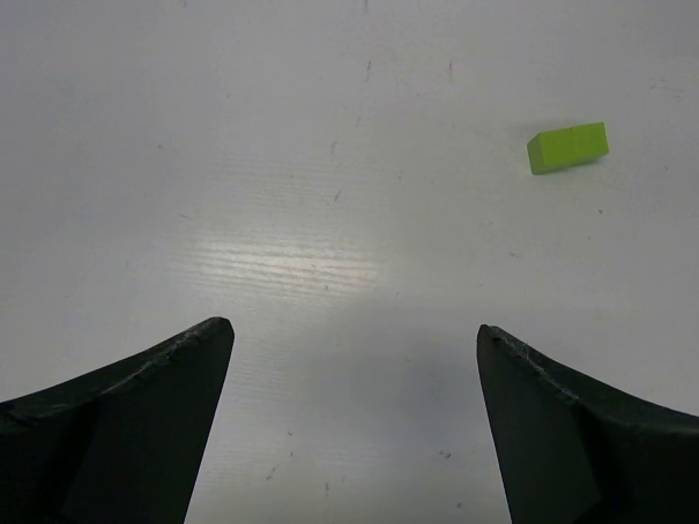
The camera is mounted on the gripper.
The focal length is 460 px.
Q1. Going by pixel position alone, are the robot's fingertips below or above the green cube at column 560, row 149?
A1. Below.

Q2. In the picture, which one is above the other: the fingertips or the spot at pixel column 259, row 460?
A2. The fingertips.

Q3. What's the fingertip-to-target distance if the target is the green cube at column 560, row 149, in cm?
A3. 25.8 centimeters.

